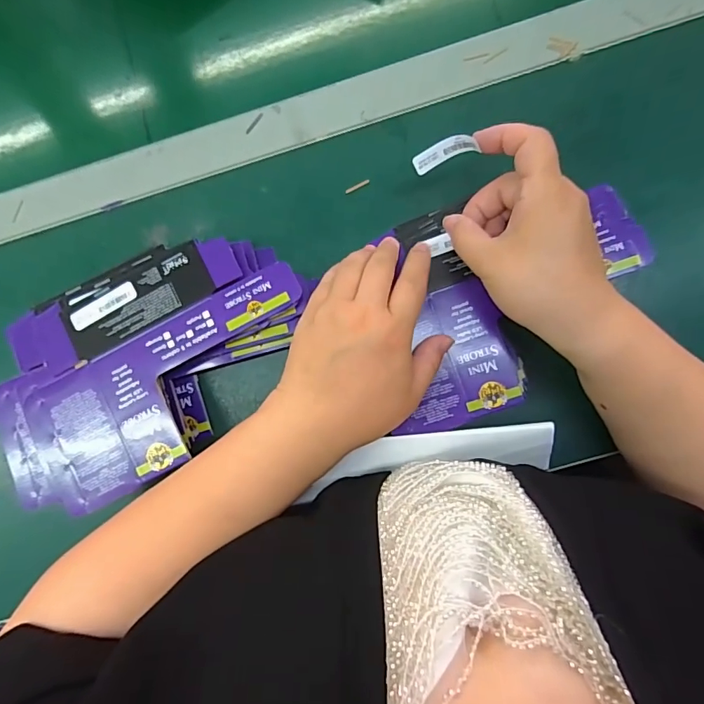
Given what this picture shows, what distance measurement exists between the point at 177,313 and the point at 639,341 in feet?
0.97

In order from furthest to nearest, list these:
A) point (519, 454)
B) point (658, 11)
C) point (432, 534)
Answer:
point (658, 11) > point (519, 454) > point (432, 534)

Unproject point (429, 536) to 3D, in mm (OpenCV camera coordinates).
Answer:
(39, 93, 235)

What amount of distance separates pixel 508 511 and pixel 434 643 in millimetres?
71

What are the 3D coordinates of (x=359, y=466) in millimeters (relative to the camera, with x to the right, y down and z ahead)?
(5, 81, 326)

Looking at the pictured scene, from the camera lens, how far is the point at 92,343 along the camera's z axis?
0.33 metres

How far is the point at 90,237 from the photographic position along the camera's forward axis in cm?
37.9

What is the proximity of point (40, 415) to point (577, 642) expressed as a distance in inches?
13.93

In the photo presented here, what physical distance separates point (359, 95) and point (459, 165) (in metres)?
0.10

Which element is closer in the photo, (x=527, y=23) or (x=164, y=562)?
(x=164, y=562)

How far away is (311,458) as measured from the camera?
0.27 meters

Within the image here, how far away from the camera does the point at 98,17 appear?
65.3 cm

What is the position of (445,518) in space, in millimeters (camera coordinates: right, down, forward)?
(49, 87, 242)

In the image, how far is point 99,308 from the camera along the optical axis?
33.0 centimetres

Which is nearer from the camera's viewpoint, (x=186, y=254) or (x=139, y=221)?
(x=186, y=254)

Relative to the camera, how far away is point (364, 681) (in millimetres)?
175

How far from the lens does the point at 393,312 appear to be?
0.953 feet

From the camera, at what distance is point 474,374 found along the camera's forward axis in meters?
0.33

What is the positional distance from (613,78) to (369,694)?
434 mm

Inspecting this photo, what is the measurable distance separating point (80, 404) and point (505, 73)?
0.40 metres

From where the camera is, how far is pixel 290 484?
0.892 ft

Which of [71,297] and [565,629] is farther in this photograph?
[71,297]

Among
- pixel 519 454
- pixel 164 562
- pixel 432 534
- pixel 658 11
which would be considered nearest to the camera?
pixel 432 534
